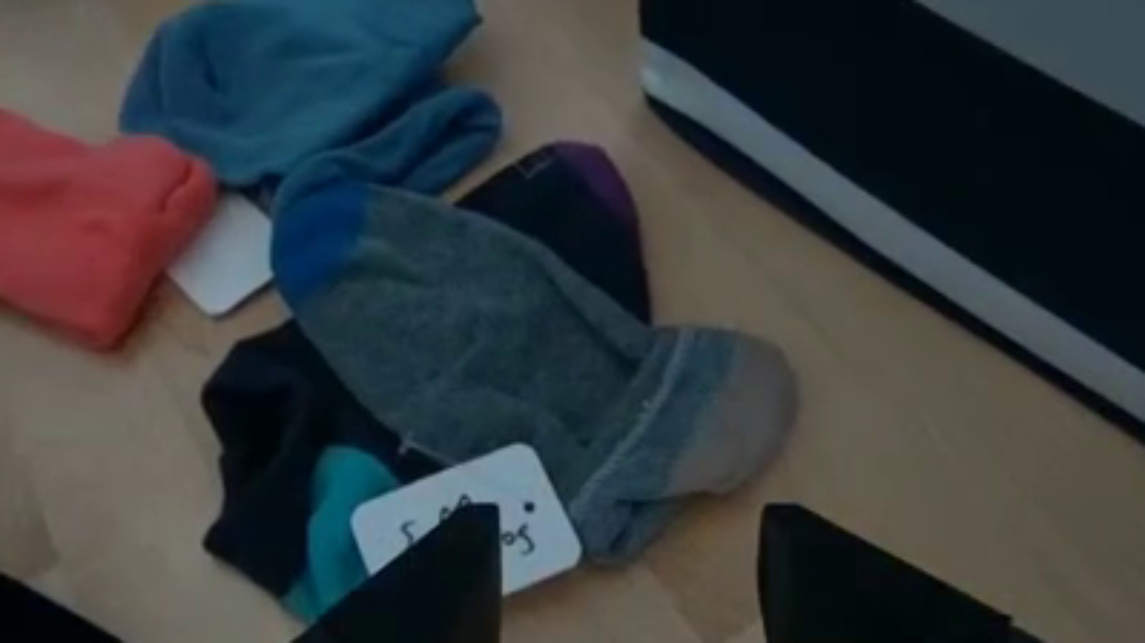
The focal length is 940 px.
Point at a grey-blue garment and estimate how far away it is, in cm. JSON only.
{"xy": [288, 84], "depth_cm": 30.5}
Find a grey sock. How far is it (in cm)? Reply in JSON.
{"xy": [480, 345], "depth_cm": 25.7}
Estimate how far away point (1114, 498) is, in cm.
26.5
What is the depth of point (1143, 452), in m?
0.273
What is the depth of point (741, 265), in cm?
30.2
